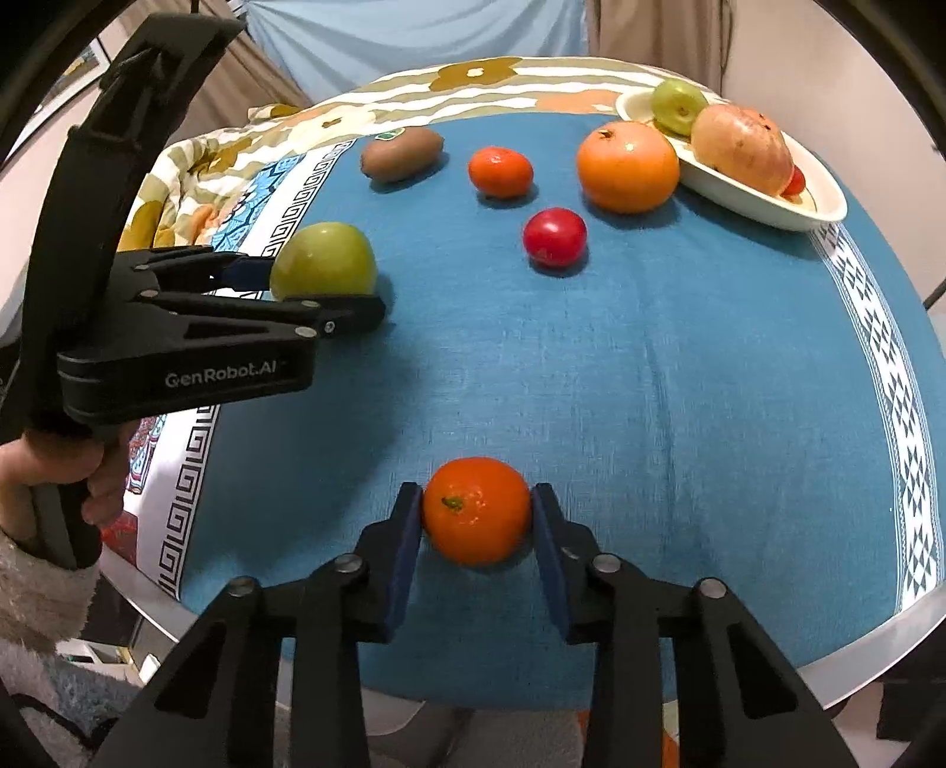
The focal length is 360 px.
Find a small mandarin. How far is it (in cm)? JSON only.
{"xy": [477, 510], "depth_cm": 10.6}
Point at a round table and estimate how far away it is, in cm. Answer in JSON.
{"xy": [651, 366], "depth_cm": 14.1}
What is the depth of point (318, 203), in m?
0.242
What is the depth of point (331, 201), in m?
0.239
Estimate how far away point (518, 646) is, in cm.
10.7
